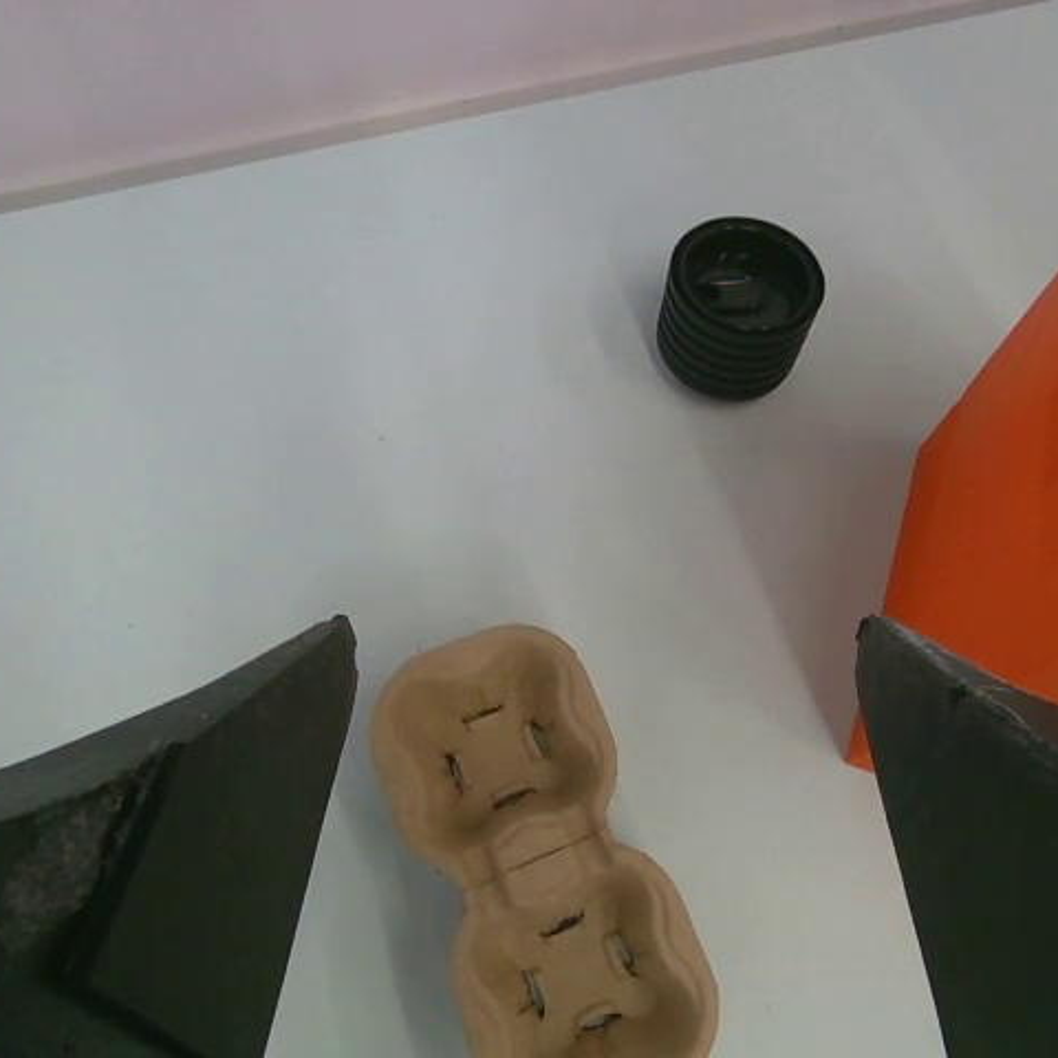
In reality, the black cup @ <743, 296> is 84 mm wide.
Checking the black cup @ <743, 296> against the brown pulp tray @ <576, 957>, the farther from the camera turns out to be the black cup.
